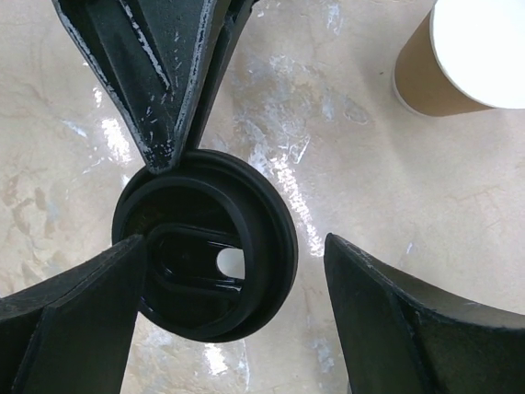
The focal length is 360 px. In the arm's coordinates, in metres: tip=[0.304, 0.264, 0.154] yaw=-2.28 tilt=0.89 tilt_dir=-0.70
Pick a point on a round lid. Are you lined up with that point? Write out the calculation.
Round lid: at (249, 202)
Where the gripper would land if lowered straight down: (234, 242)
Gap right in the picture ≈ 0.006 m
Gap up in the picture ≈ 0.017 m
Picture right, in the arm's axes = (cos(yaw), sin(yaw)) = (cos(-2.28), sin(-2.28)) = (-0.651, -0.759)
Picture up, in the arm's axes = (-sin(yaw), cos(yaw)) = (0.759, -0.651)
Move = gap right × picture right + gap up × picture up = 0.006 × (-0.651, -0.759) + 0.017 × (0.759, -0.651) = (0.009, -0.016) m
Goal = tip + move = (0.304, 0.264) + (0.009, -0.016) = (0.313, 0.248) m
Distance to move = √(0.009² + (-0.016)²) = 0.018 m
Lined up (within 0.02 m)? 0.018 < 0.02, so yes
